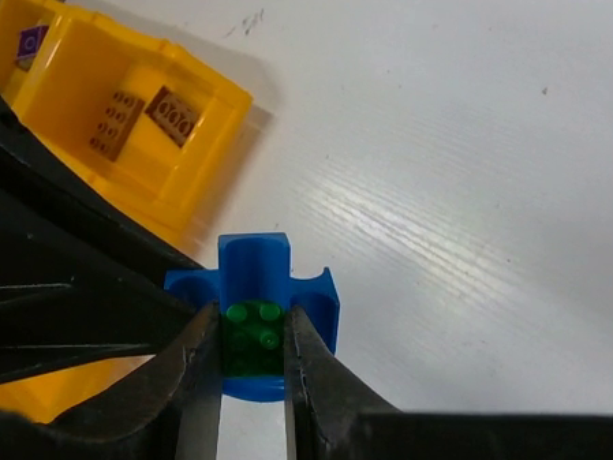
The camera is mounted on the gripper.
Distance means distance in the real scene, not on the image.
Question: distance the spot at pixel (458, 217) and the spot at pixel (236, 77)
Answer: Roughly 22.3 cm

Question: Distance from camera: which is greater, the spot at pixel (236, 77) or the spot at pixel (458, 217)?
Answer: The spot at pixel (236, 77)

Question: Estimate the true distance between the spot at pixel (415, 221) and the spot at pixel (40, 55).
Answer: Roughly 34.4 cm

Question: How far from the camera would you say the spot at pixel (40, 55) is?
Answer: Roughly 44.8 cm

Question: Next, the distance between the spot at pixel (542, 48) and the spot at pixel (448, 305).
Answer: Roughly 17.9 cm

